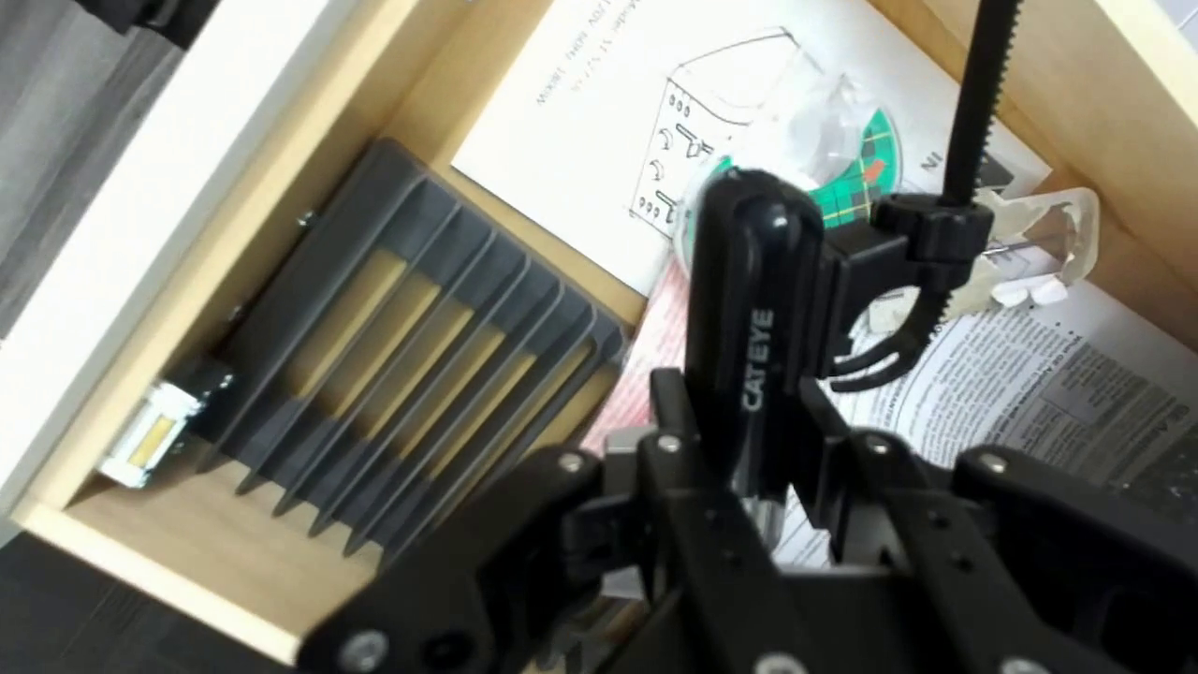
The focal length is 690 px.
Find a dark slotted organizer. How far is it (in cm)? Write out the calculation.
Position in the image: (305, 447)
Edge pixels: (289, 509), (507, 235)
Size in the image = sqrt((507 - 289)^2 + (509 - 235)^2) = 350 px
True size: about 15.0 cm
Distance from the camera = focal length * true size / size in the image = 690 * 15.0 / 350 = 29.6 cm
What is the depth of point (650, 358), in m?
0.277
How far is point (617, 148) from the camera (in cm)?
27.7
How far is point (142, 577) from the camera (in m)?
0.224
